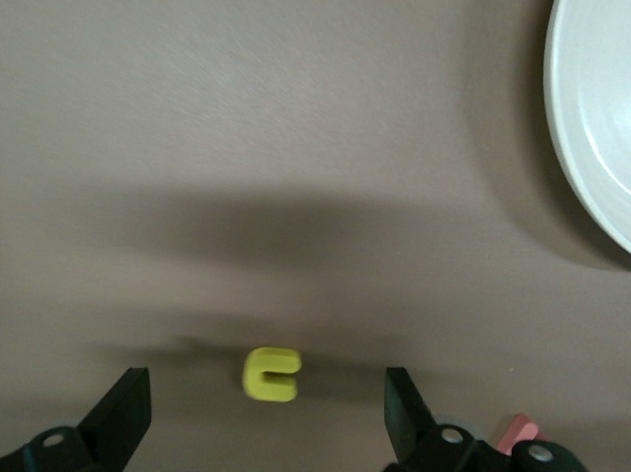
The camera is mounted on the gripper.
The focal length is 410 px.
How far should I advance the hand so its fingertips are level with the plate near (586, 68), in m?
Something like 0.024 metres.
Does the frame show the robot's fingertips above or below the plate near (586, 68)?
In the frame, the robot's fingertips are below the plate near (586, 68).
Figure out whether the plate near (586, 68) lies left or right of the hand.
Easy: right.
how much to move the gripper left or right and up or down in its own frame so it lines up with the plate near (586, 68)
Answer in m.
Go 0.137 metres to the right and 0.127 metres up.
